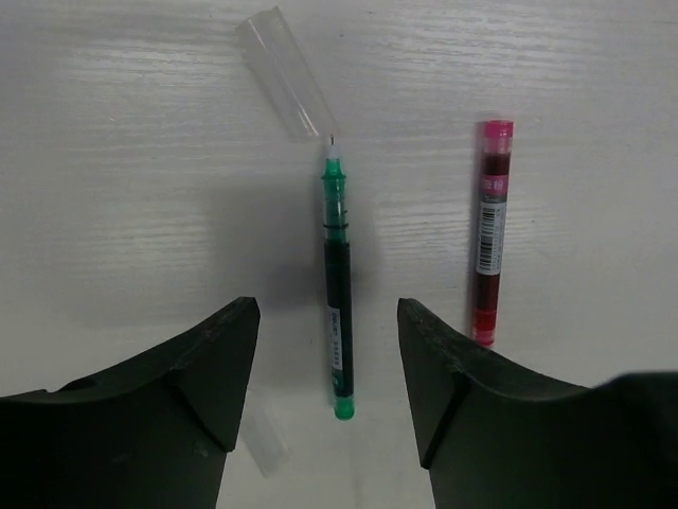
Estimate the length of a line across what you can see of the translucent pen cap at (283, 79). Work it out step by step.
Physical size ~ 1.6 cm
Opposite edges: (264, 90), (307, 68)
Size in the image = sqrt((307 - 264)**2 + (90 - 68)**2) = 48 px
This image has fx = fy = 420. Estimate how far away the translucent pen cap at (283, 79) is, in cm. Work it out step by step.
Depth = focal length * physical size / size in the image = 420 * 1.6 / 48 = 14.0 cm
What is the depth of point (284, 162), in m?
0.145
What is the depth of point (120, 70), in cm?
12.7
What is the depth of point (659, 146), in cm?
15.9
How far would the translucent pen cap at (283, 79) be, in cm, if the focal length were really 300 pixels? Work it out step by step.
Depth = focal length * physical size / size in the image = 300 * 1.6 / 48 = 10.0 cm
